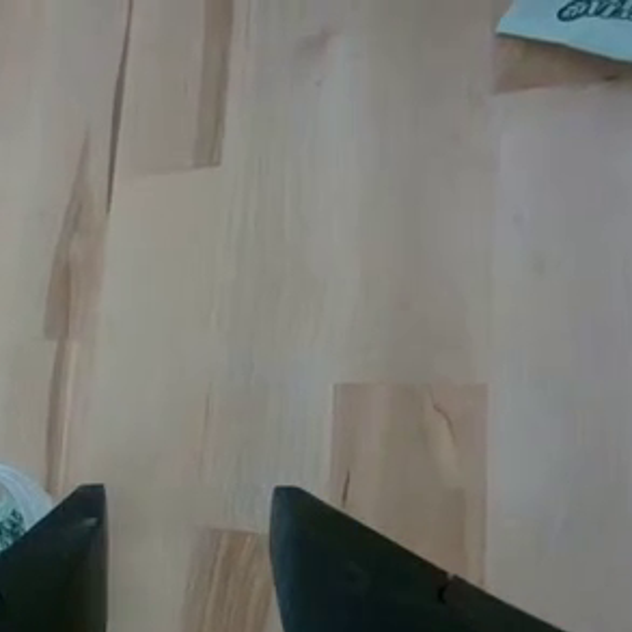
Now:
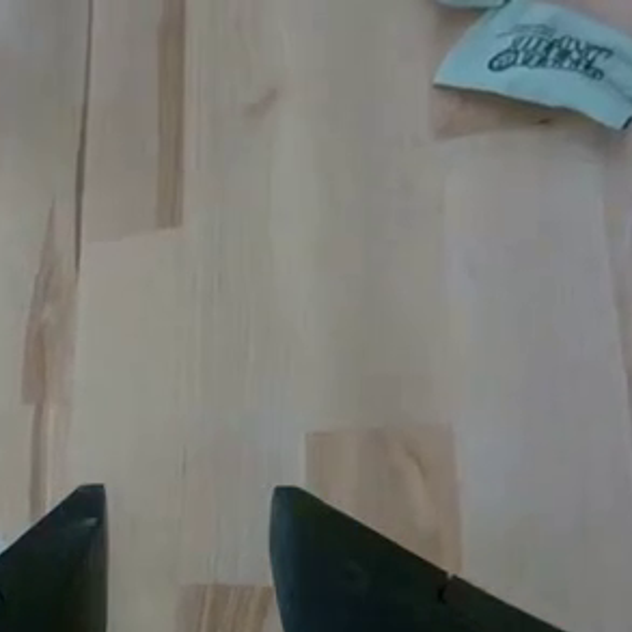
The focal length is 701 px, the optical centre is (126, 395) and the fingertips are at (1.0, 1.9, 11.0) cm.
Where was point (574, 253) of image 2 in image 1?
[631, 216]
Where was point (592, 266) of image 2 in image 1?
out of view
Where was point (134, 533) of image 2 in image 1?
[151, 475]
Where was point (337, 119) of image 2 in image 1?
[393, 63]
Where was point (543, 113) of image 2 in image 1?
[611, 67]
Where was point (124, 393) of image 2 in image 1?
[150, 334]
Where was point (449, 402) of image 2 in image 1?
[486, 360]
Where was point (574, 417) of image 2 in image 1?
[615, 384]
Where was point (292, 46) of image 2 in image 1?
out of view
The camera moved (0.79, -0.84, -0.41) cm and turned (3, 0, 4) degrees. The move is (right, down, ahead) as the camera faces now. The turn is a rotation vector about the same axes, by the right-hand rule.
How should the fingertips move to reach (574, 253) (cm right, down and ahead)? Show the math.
In image 1: (631, 216)
Lens distortion: small
With the camera's turn undone = (631, 216) rotated by (-3, 0, -4) degrees = (612, 220)
Disparity in x = 612 - 574 = 38 px
Pixels from centre = 612 - 126 = 486 px
Depth = (focal length * move right - pixels from centre * move ahead) / disparity = (701 * 0.79 - 486 * (-0.41)) / 38 = (553.79 - (-199.26)) / 38 = 753.05 / 38 = 19.8 cm
Right of the camera: about 12.8 cm
Down from the camera: about -4.1 cm
Offset = (right, down, depth) - fingertips = (12.8, -4.1, 19.8) - (1.0, 1.9, 11.0) = (11.8, -6.0, 8.8) cm
Between the fingers? no
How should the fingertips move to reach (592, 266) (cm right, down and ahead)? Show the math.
In image 1: out of view, so can't triangulate
Depth by eye: about 19.5 cm
Right of the camera = (x - centre x) * depth / focal length = (592 - 126) * 19.5 / 701 = 13.0 cm
Down from the camera = (y - centre y) * depth / focal length = (266 - 395) * 19.5 / 701 = -3.6 cm
Offset = (right, down, depth) - fingertips = (13.0, -3.6, 19.5) - (1.0, 1.9, 11.0) = (12.0, -5.5, 8.5) cm
Between the fingers? no
